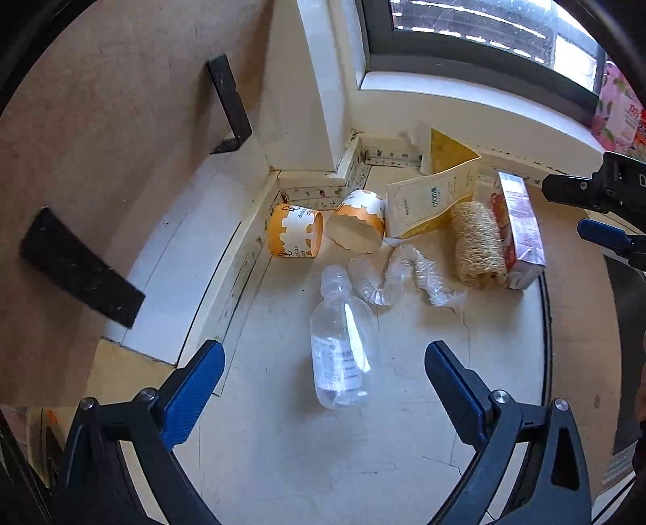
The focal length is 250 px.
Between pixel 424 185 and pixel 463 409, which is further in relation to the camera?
pixel 424 185

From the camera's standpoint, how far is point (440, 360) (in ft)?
0.297

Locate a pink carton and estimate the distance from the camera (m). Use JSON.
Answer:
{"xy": [519, 227], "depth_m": 0.186}

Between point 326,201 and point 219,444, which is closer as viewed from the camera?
point 219,444

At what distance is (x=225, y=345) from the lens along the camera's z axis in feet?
0.779

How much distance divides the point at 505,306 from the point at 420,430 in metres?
0.148

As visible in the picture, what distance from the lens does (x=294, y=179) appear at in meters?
0.293

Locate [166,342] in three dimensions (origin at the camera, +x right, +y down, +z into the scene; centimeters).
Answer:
(-13.5, 6.0, 18.0)

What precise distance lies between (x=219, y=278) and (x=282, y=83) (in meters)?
0.204

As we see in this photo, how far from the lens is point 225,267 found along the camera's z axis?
24.0 cm

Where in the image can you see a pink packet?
(617, 109)

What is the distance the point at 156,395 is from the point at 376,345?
7.33 inches

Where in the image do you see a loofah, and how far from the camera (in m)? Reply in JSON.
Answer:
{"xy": [477, 245], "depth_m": 0.196}

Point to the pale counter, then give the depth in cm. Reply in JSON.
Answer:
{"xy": [323, 451], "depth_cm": 17.4}

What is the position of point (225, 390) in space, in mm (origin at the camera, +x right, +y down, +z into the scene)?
(-96, 117, 216)

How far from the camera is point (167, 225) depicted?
16.8 centimetres

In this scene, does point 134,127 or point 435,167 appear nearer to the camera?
point 134,127

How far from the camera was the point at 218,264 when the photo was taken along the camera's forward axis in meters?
0.240

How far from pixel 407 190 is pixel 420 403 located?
186 mm

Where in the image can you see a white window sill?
(444, 97)

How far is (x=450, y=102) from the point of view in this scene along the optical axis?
0.764 ft

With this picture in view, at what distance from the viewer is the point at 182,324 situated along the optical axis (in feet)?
0.651

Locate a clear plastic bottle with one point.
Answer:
(341, 350)
